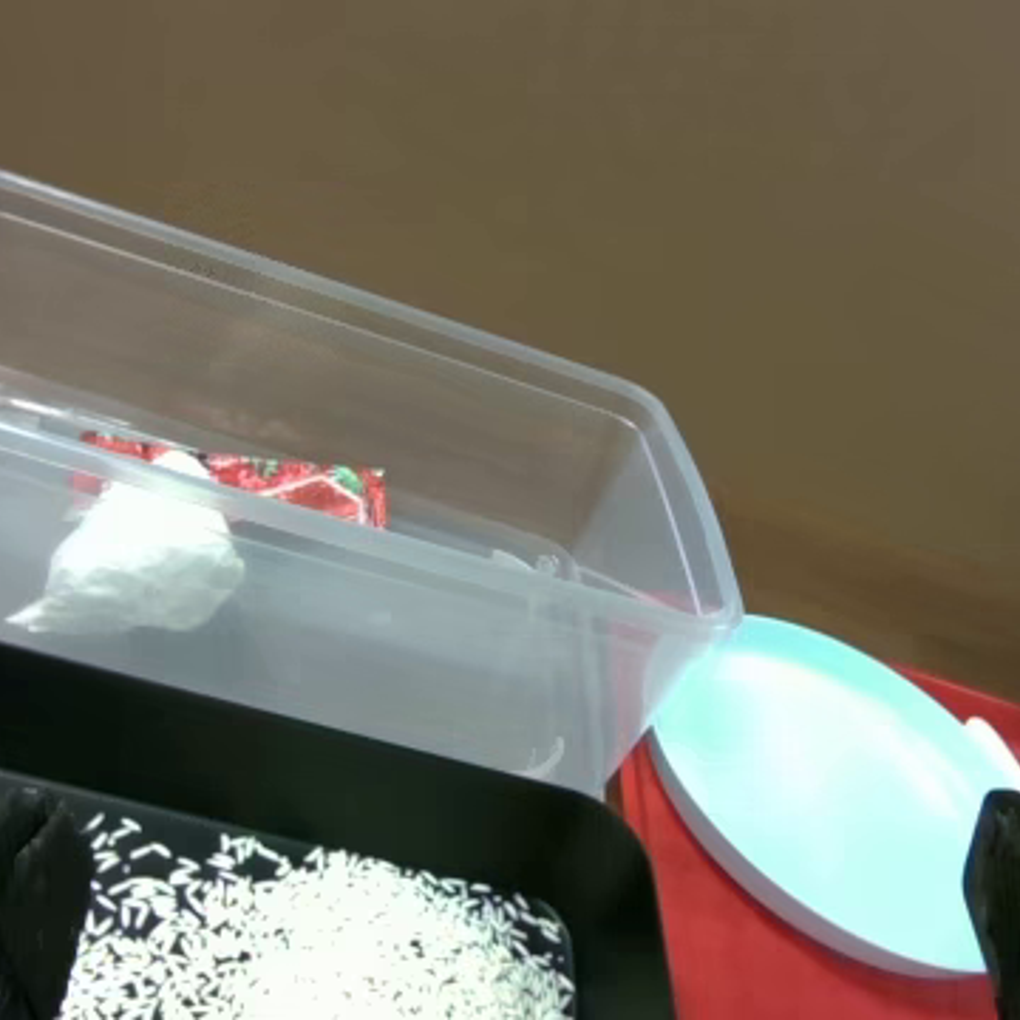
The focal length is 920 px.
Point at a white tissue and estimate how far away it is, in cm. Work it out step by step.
Pixel: (145, 568)
Edges: (52, 559), (239, 559)
Apparent size = 239 - 52 = 187 px
Physical size ≈ 5.3 cm
Distance from the camera = focal length * physical size / apparent size = 920 * 5.3 / 187 = 26.1 cm
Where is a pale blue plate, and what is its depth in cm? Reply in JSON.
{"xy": [825, 774], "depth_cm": 39.5}
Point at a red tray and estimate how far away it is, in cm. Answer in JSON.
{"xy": [749, 973], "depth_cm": 30.0}
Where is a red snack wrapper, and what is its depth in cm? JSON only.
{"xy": [341, 491], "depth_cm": 41.9}
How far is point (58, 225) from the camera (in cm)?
37.3
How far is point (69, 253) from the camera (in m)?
0.38
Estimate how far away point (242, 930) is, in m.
0.25
